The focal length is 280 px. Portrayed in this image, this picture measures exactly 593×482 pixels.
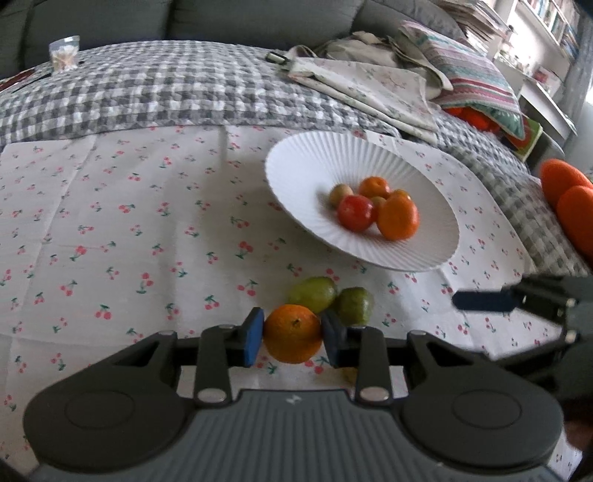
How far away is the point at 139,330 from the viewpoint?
16.5cm

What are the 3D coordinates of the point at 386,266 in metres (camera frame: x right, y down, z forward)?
(0.068, 0.013, 0.194)

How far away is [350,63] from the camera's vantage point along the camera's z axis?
516mm

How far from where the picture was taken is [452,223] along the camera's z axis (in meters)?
0.264

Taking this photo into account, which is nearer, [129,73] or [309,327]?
[309,327]

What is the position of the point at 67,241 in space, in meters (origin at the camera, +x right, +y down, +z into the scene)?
(-0.207, -0.007, 0.191)

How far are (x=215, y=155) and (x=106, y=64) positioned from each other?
1.105 ft

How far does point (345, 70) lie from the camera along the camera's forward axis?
514 mm

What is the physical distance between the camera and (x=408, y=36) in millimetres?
553

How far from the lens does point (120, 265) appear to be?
19.3cm

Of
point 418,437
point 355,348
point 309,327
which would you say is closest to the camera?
point 418,437

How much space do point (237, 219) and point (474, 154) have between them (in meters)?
0.464

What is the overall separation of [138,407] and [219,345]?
39 mm

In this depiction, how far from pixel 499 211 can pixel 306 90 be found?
372 mm

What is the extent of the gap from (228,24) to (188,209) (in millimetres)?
723

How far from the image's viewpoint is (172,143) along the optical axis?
30.6 centimetres

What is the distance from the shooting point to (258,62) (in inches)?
18.74

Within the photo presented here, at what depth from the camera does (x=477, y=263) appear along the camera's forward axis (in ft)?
0.941

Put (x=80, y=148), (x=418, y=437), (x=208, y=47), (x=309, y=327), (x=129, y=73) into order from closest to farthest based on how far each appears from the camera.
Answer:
(x=418, y=437) → (x=309, y=327) → (x=80, y=148) → (x=129, y=73) → (x=208, y=47)

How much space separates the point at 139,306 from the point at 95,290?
0.141 ft

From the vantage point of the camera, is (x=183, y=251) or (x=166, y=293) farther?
(x=183, y=251)

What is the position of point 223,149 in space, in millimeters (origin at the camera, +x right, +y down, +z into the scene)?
(-85, -121, 316)

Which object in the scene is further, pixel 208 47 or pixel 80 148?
pixel 208 47
